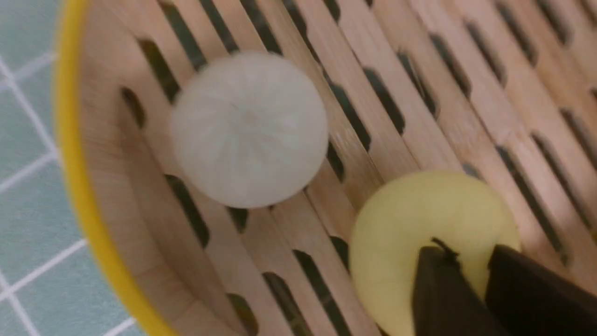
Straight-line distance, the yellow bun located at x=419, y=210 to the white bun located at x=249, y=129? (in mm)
About 56 mm
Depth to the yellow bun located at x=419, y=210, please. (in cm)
About 12.4 cm
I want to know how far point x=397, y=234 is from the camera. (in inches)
About 4.9 in
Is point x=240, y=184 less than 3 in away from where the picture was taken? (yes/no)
No
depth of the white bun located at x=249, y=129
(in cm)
About 12.6 cm
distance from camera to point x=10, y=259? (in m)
About 0.181 m
